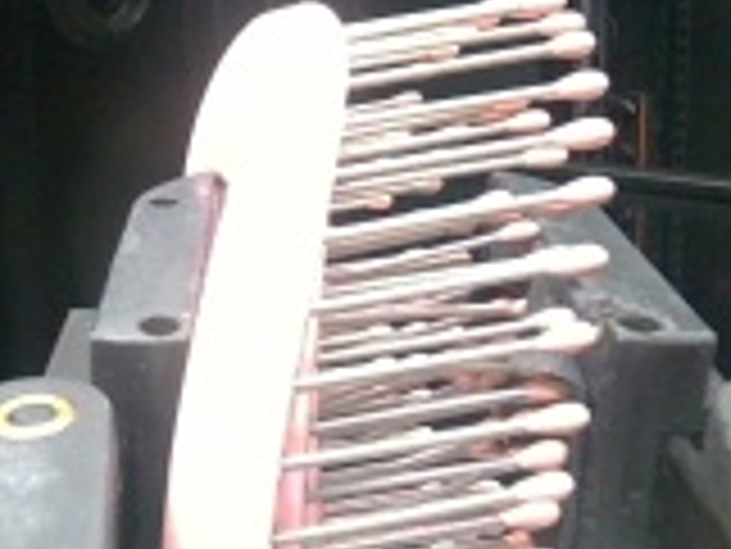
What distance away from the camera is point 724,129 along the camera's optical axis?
69.53 inches

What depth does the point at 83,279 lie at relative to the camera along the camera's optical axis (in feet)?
4.679

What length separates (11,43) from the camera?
1.266 m

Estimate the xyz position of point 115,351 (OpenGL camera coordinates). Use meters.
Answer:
(-0.020, -0.006, -0.077)

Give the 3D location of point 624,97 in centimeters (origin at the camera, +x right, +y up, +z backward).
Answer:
(49.4, 34.5, -193.9)

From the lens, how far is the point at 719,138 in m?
1.780

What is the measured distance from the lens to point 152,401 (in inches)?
3.05

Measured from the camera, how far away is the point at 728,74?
1.723 m

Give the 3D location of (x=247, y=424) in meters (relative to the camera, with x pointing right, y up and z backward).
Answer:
(-0.009, -0.011, -0.074)

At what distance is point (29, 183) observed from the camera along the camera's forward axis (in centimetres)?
133.1

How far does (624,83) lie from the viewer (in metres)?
1.934

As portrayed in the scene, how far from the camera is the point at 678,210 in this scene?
107.2 cm
